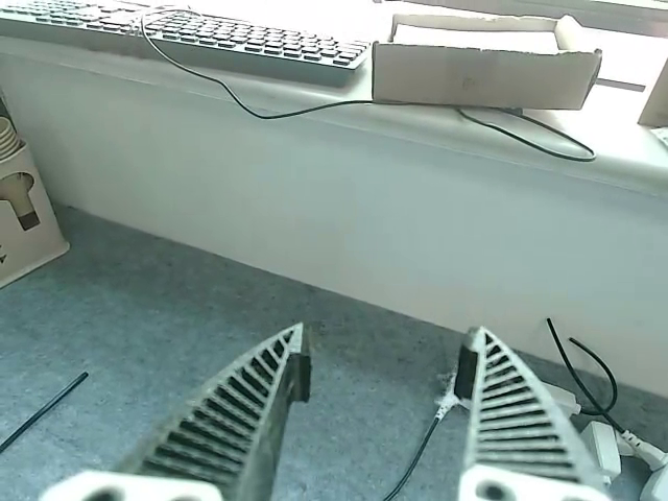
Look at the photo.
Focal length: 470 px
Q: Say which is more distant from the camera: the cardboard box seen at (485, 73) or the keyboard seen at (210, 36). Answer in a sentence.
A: The keyboard is deeper.
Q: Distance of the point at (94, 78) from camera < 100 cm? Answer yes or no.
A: yes
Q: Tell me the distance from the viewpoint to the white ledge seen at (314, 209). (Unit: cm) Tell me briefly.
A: Around 54.5 cm.
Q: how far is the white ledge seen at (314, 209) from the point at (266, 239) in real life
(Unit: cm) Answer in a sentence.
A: They're about 9.6 cm apart.
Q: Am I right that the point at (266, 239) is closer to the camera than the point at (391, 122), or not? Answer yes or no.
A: no
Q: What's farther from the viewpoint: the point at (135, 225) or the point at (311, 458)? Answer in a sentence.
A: The point at (135, 225) is the farther one.
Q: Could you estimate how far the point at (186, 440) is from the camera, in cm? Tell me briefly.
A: Roughly 8.7 cm.
